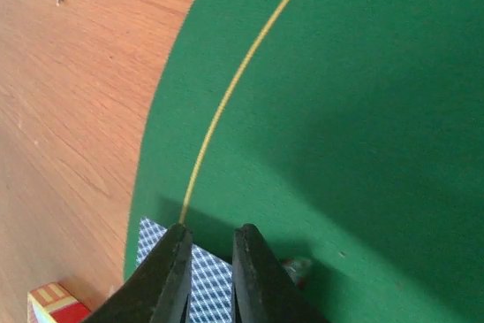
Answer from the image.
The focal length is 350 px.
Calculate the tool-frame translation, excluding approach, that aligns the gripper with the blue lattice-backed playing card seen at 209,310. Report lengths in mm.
2 left, 42 down
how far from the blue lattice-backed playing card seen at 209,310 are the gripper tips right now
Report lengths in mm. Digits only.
43
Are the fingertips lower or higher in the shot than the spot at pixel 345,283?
higher
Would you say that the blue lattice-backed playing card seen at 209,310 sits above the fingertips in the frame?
no
